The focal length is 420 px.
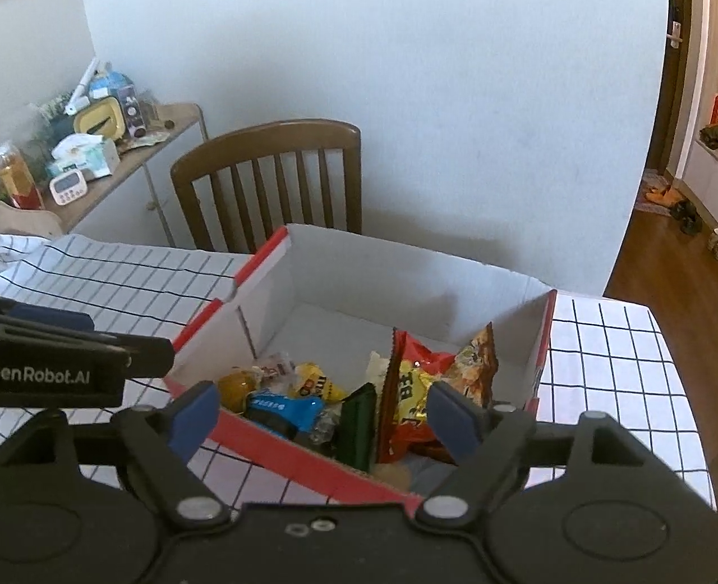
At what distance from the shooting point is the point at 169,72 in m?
0.988

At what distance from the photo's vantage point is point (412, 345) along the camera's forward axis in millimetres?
318

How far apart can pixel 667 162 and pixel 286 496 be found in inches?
122.34

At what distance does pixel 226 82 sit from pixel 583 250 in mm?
1153

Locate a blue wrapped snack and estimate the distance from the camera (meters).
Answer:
(282,411), 0.330 meters

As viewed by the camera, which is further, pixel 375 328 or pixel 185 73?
pixel 185 73

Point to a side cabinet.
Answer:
(120, 160)

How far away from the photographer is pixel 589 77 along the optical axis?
82.1 cm

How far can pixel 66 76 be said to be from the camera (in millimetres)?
850

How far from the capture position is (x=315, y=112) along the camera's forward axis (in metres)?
1.033

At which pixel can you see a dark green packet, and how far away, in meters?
(359, 429), 0.311 meters

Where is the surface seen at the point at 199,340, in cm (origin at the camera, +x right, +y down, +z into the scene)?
(-13.4, 4.1, 33.2)

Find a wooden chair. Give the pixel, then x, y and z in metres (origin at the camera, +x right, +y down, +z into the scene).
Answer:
(282,188), at (-0.186, -0.255, 0.999)

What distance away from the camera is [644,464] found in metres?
0.066

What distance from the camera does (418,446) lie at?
0.297 m

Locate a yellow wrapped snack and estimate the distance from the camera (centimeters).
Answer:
(315, 382), 36.9 centimeters

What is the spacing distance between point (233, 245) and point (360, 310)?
2.197 feet

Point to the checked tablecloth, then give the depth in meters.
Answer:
[614, 369], 0.390 meters

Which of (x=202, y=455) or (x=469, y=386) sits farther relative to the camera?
(x=202, y=455)

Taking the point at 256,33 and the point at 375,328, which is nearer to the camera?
the point at 375,328

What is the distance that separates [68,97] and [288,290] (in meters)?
0.960

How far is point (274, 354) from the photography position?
410 mm

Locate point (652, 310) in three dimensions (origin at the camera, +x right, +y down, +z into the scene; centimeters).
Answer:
(126.4, 8.0, 147.0)
